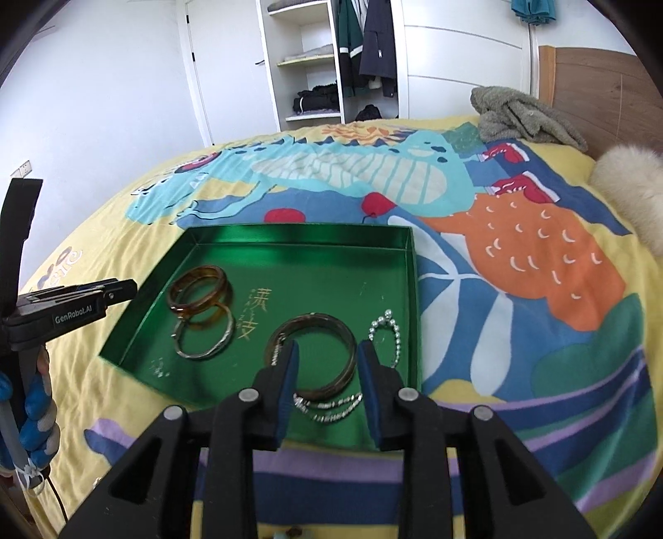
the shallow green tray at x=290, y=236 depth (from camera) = 0.30 metres
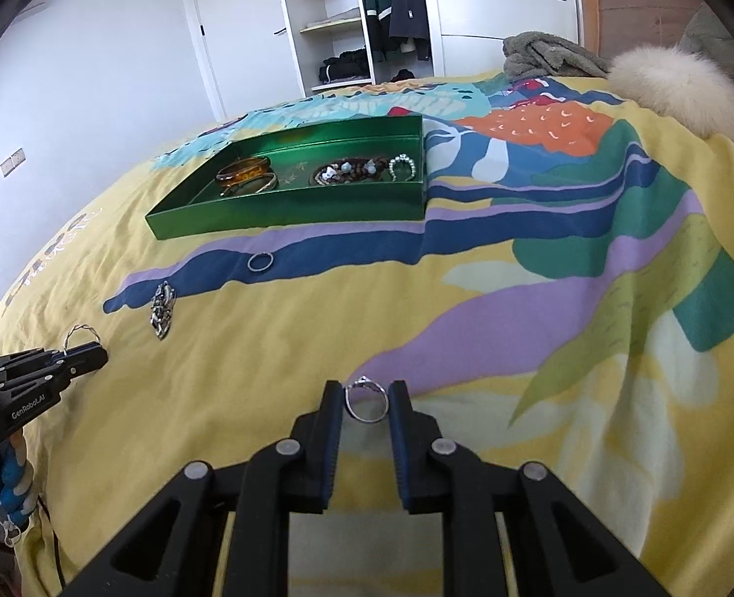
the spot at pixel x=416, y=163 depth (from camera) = 0.31 metres
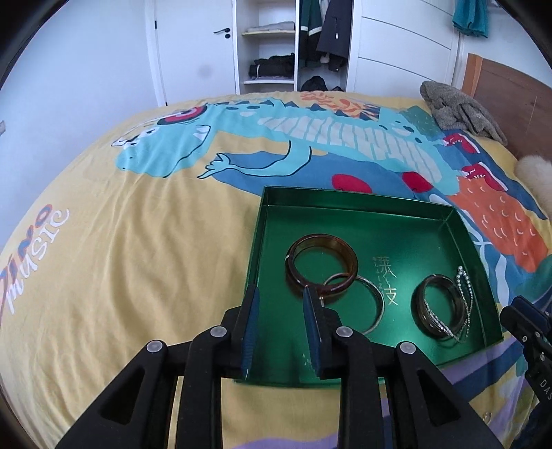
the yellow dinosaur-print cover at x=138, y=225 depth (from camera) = 0.26 metres
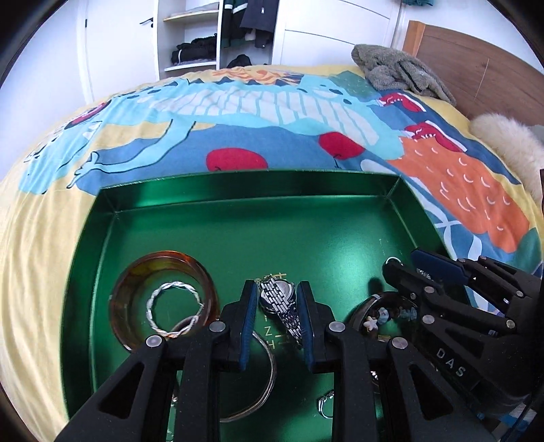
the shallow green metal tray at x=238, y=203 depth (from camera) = 0.18 metres
